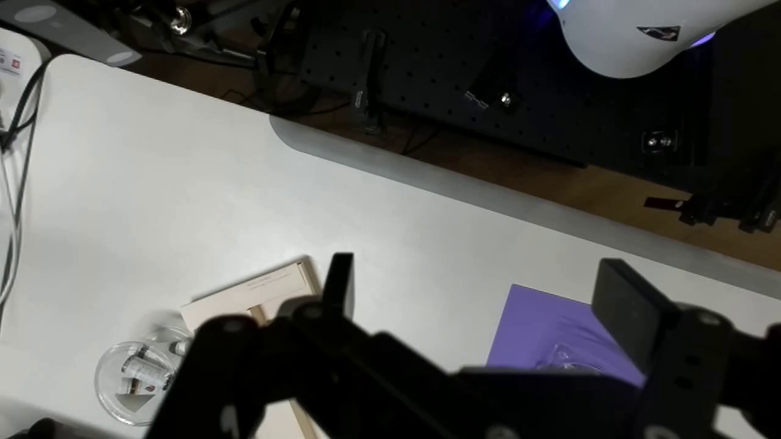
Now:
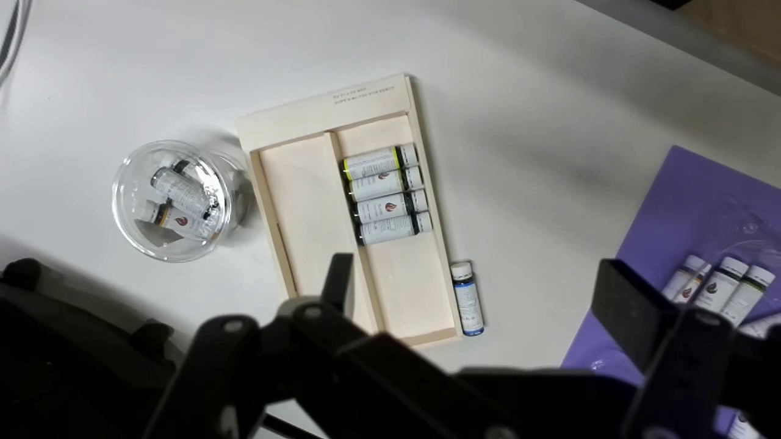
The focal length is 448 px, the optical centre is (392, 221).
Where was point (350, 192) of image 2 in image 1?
hidden
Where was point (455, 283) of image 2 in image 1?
hidden
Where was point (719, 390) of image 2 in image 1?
on the gripper
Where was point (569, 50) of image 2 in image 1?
[421, 225]
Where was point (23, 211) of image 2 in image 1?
[36, 384]
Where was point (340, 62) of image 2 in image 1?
[252, 253]
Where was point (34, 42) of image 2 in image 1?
[27, 263]
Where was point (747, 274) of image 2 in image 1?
hidden
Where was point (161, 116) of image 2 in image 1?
[127, 305]
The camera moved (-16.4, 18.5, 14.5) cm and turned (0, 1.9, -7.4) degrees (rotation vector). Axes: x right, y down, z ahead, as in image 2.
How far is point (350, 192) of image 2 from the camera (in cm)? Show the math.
In image 1: hidden, so can't triangulate
Depth ≈ 47.7 cm
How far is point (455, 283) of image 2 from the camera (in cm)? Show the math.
In image 1: hidden, so can't triangulate
Depth ≈ 50.2 cm
